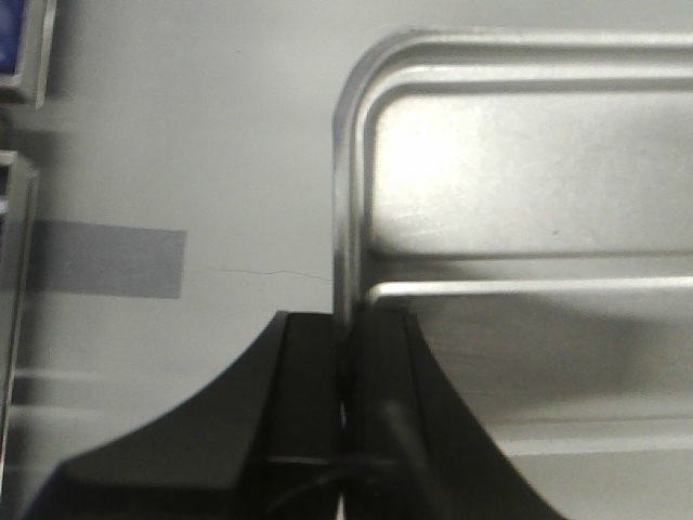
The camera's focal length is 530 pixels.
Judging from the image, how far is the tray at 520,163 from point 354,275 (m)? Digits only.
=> 0.054
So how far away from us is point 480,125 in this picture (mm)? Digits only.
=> 135
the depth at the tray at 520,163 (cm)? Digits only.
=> 13.9
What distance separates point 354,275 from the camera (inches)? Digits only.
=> 4.8
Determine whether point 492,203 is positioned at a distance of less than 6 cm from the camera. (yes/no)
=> no
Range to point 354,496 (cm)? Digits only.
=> 7.9
